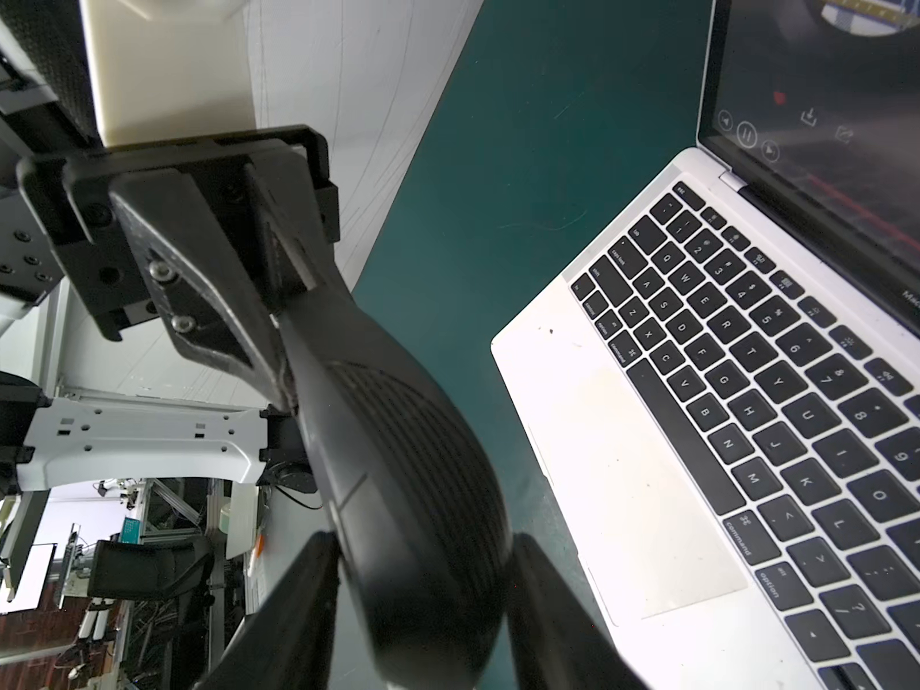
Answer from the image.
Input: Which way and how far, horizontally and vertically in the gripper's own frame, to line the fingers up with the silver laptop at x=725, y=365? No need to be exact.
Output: right 185 mm, then down 28 mm
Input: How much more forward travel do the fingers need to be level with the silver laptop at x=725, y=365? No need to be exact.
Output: 137 mm
